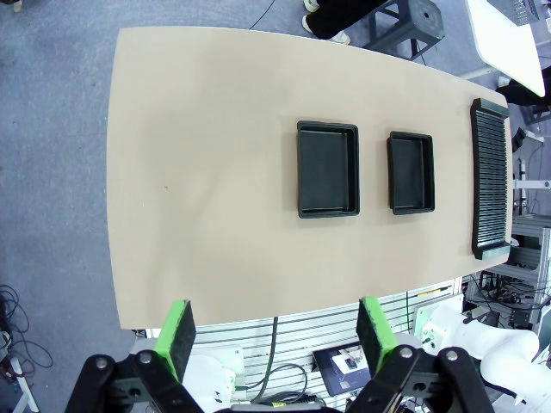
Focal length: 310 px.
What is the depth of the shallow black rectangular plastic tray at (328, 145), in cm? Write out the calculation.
Real span ≈ 12.9 cm
Opposite edges: (298, 169), (359, 169)
Span in the image = 359 - 298 = 61 px
Distance from the camera = focal length · real span / span in the image = 310 · 12.9 / 61 = 65.6 cm
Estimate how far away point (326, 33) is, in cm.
143.0
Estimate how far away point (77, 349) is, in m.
1.28
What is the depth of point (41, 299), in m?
1.21
